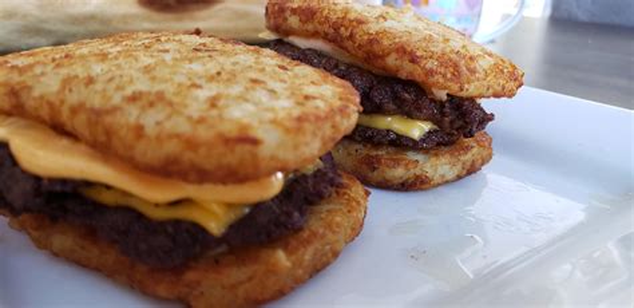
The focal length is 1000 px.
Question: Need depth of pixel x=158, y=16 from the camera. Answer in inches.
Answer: 18.3 in

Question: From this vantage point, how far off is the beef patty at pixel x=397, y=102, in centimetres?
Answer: 36.0 cm

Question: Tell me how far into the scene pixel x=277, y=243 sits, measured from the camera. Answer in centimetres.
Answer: 29.2 cm

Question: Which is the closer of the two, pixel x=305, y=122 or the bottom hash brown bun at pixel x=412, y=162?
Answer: pixel x=305, y=122

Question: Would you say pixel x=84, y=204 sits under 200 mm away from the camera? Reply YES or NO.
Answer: NO

